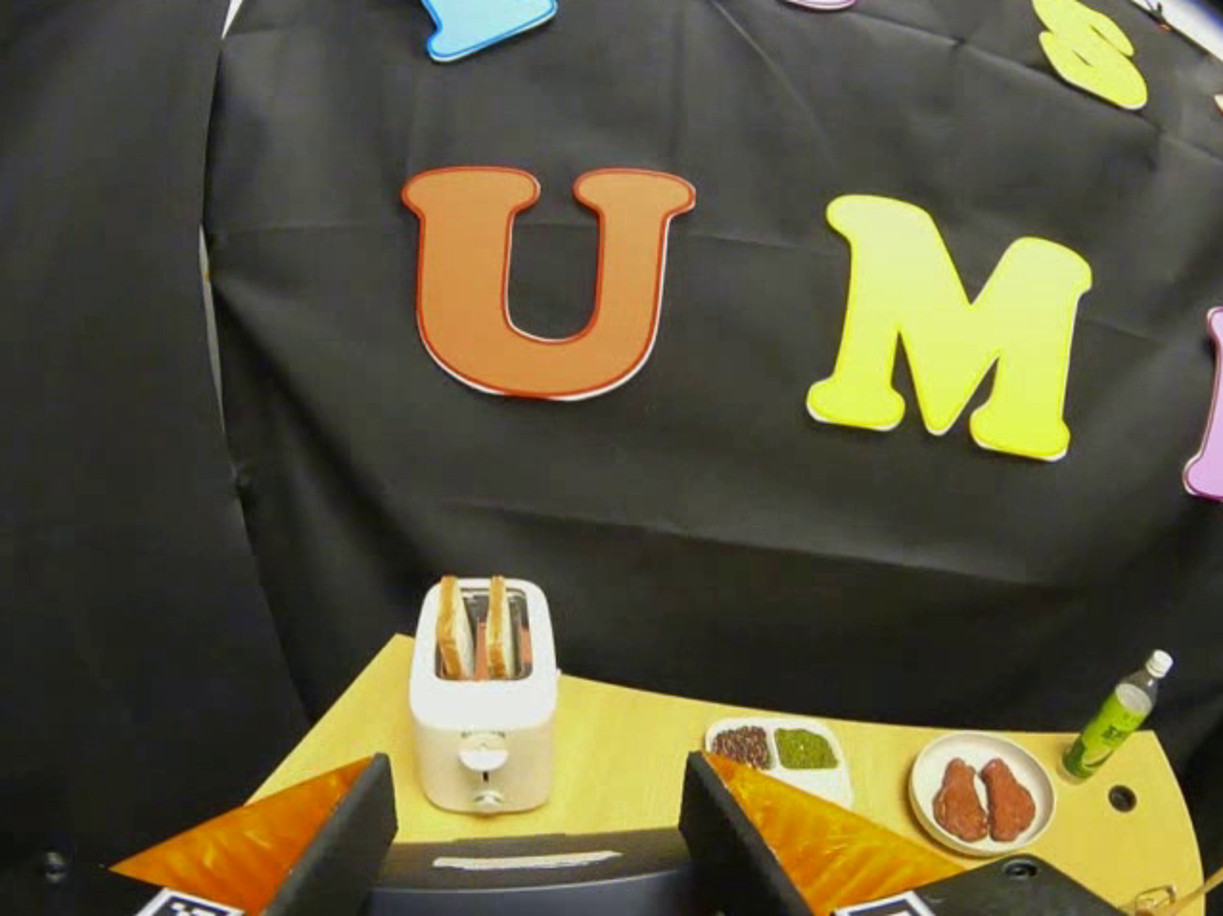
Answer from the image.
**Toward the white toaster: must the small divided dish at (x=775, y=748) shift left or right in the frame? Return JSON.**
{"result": "left"}

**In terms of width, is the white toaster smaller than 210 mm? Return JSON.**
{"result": true}

